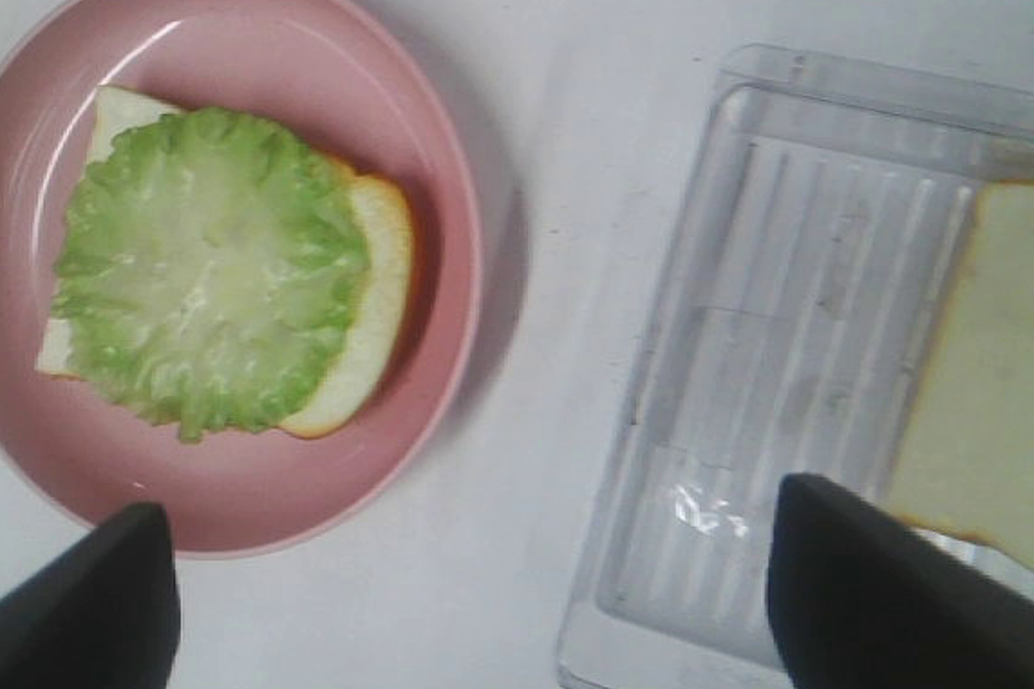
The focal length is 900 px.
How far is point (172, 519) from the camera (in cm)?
33.6
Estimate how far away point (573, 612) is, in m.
0.324
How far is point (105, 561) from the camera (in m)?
0.099
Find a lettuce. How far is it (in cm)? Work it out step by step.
Pixel: (205, 272)
Edge pixels: (130, 409), (285, 129)
Size in the image = √((285 − 130)² + (409 − 129)²) = 320 px
Physical size ≈ 11.6 cm
Distance from the camera = focal length × physical size / size in the image = 900 × 11.6 / 320 = 32.6 cm
